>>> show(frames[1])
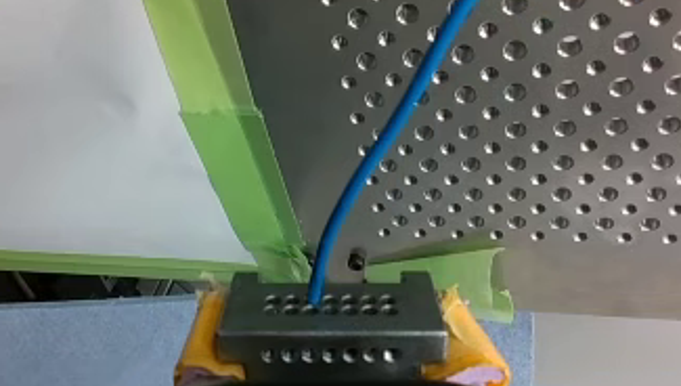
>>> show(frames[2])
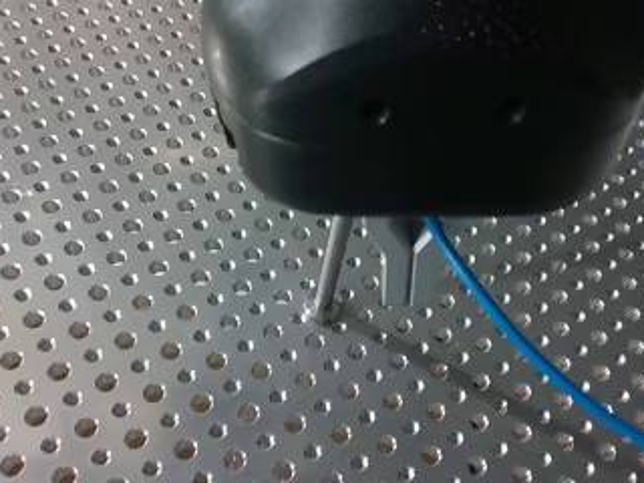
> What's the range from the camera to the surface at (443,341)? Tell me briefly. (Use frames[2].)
Depth: 29.4 cm.
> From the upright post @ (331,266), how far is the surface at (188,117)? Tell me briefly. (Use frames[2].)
~15.1 cm
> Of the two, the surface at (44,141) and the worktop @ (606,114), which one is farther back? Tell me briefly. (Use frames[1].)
The surface at (44,141) is further away.
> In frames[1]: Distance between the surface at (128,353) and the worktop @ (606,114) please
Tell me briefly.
Estimated: 37.1 cm.
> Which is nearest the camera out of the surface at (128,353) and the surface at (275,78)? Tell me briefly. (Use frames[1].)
Closer: the surface at (275,78)
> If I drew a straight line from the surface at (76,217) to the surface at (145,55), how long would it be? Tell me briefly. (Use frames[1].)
Looks like 16.5 cm.
